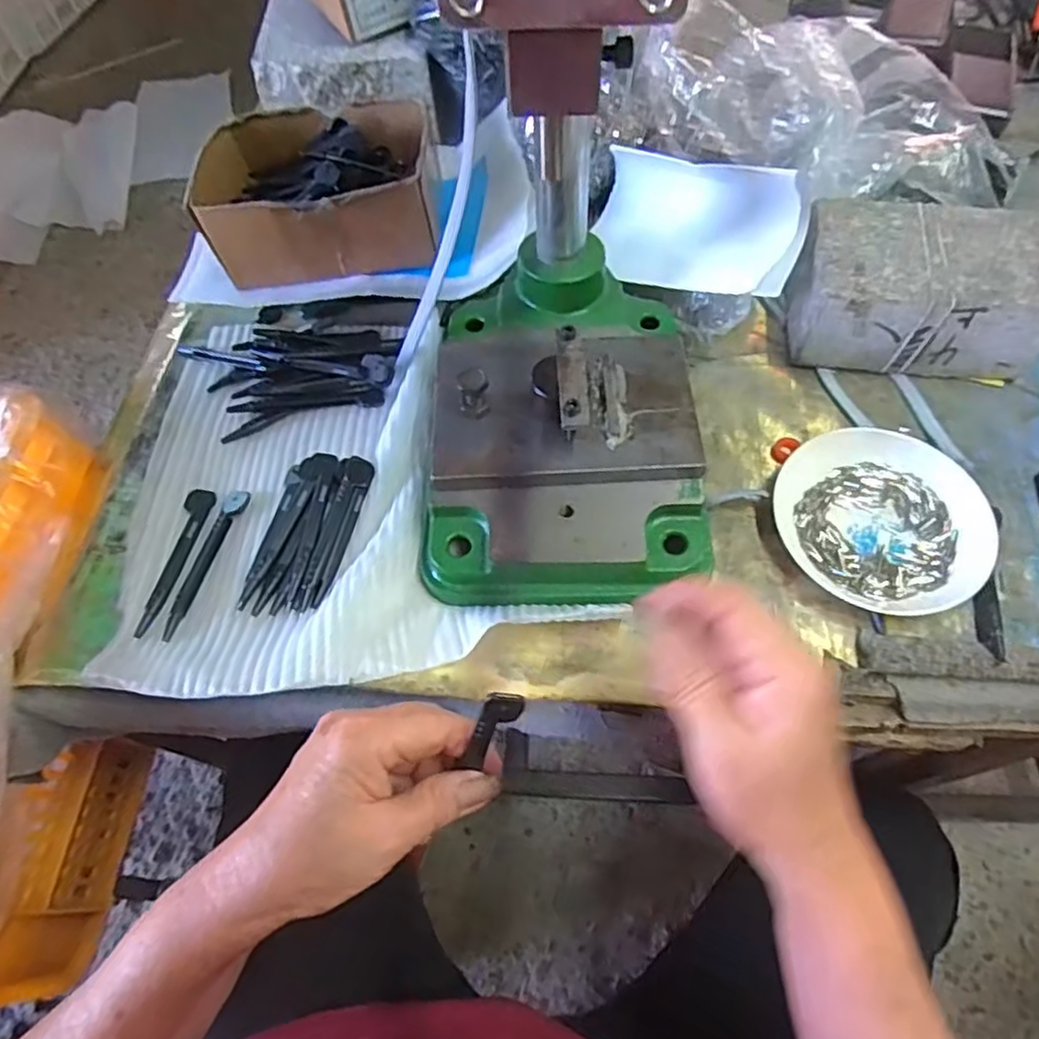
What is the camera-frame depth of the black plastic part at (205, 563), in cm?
39.3
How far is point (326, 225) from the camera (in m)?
0.48
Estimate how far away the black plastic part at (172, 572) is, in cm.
39.4
